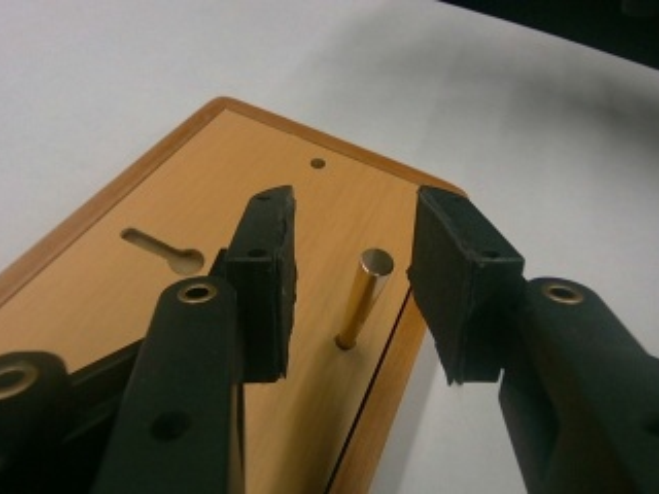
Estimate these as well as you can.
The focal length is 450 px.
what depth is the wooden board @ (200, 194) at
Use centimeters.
about 16.4 centimeters
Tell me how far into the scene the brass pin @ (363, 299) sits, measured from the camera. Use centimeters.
about 11.1 centimeters
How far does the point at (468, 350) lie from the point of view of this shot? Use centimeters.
about 8.5 centimeters
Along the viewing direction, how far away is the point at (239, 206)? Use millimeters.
about 163 millimeters
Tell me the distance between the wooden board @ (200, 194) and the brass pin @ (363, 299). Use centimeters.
about 8.4 centimeters
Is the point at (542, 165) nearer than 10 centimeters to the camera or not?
no
